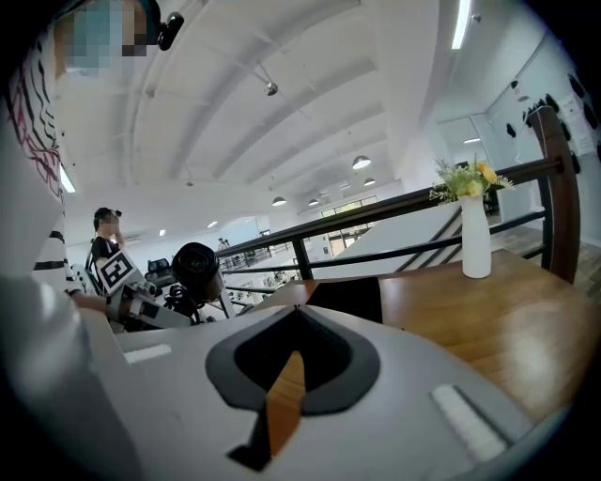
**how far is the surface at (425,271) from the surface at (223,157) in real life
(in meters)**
4.95 m

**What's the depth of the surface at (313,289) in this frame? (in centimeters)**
64 cm

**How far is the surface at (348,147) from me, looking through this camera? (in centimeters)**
421 cm

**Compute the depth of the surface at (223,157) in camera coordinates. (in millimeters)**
3692 mm

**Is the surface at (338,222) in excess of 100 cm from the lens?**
nope

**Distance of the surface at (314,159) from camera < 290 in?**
yep

